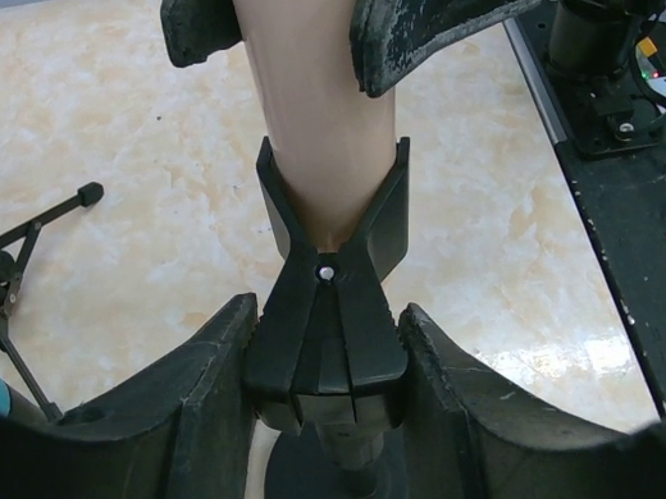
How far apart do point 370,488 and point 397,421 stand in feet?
0.77

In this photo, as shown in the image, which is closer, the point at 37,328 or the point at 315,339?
the point at 315,339

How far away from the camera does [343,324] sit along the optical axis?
118mm

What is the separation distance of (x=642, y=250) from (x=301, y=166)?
1.055 feet

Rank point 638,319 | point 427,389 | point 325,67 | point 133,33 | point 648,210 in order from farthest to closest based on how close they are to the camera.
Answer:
1. point 133,33
2. point 648,210
3. point 638,319
4. point 325,67
5. point 427,389

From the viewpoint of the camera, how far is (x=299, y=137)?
0.409ft

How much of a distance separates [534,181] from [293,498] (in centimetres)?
27.6

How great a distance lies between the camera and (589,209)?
1.288ft

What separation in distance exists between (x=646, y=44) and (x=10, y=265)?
1.740 feet

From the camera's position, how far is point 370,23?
0.298ft

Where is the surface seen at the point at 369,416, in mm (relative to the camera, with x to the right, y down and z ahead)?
(7, 34, 115)

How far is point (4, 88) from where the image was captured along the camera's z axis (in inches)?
21.34

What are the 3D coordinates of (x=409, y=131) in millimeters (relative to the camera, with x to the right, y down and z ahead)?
(62, -97, 452)

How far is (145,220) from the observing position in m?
0.43

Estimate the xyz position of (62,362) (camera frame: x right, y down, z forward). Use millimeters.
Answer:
(-186, 78, 376)

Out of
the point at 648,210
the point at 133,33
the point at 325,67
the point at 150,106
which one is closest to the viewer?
the point at 325,67

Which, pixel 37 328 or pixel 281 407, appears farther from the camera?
pixel 37 328

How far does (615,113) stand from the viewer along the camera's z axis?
0.42 meters

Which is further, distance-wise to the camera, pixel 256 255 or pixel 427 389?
pixel 256 255

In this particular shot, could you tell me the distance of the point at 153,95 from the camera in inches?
20.17

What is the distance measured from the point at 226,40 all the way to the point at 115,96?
449 mm

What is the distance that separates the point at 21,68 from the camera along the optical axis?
1.831 ft

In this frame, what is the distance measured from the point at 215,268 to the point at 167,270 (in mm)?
37
